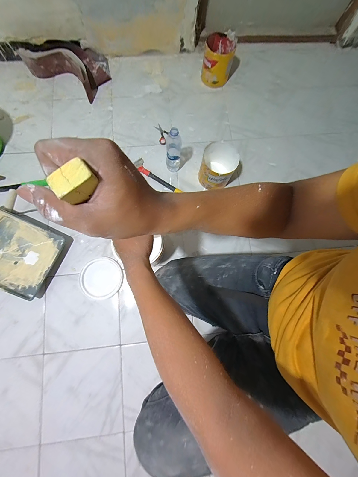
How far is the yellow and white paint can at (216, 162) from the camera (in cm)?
86.8
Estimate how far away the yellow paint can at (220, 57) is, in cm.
98.6
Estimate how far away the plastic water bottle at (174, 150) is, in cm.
83.4
